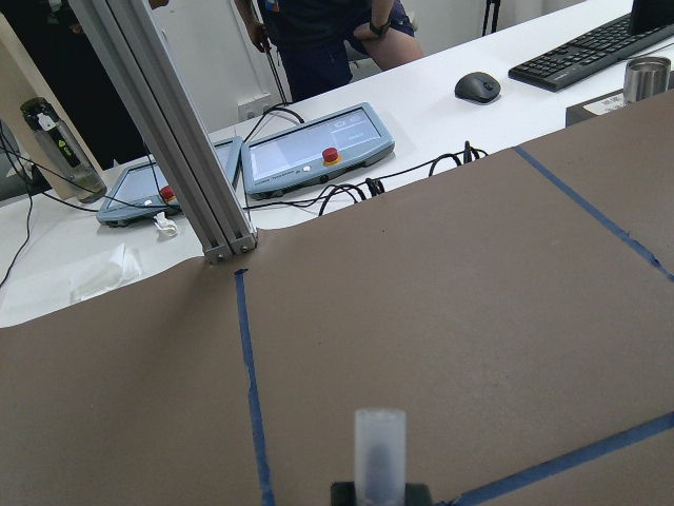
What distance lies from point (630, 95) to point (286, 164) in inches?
23.12

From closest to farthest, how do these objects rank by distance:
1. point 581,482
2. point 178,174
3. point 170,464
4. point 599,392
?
point 581,482 → point 599,392 → point 170,464 → point 178,174

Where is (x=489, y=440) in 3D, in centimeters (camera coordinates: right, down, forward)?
(11.5, 14.4, 37.2)

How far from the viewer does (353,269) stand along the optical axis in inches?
22.07

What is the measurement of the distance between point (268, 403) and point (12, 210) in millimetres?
1090

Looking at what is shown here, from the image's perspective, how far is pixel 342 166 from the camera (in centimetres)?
90.2

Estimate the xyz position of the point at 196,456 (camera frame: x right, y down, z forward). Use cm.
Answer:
(-12.4, 18.0, 42.6)

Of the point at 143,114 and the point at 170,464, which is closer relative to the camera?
the point at 170,464

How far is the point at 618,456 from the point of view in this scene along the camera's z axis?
0.34m

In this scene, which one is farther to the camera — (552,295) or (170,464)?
(552,295)

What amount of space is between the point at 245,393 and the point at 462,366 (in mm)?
204

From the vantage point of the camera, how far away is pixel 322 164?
915 millimetres

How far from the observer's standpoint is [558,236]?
51.8 centimetres

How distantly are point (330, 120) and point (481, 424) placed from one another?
0.80 metres

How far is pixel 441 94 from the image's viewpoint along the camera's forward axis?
3.567 ft

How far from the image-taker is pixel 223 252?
61.6 centimetres

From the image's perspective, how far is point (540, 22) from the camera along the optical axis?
1.26m

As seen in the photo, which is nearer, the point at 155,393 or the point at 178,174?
the point at 155,393

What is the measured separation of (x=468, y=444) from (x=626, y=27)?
1.08 meters

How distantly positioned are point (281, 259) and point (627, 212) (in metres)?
0.39

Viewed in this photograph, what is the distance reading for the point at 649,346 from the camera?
39.7 centimetres

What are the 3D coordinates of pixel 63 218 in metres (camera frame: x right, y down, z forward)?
(-0.617, -0.073, 1.094)

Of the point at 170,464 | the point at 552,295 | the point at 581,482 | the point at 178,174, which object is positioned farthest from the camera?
the point at 178,174
